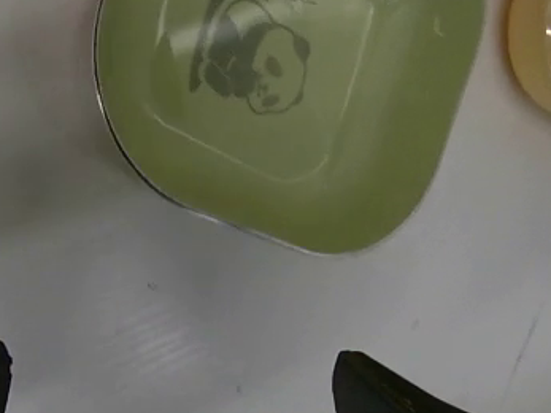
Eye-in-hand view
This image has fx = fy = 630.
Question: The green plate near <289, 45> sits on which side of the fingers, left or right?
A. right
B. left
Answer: A

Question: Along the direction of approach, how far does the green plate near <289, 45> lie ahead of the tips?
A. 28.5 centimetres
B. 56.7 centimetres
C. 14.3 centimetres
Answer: C

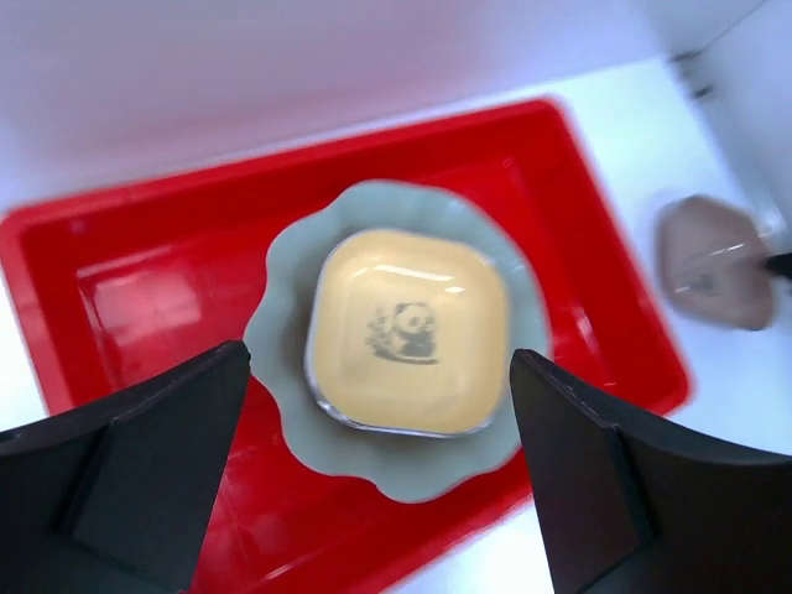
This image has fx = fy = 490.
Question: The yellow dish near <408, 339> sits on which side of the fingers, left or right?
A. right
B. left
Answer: A

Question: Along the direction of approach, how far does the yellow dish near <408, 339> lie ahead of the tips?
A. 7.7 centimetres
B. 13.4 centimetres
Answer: B

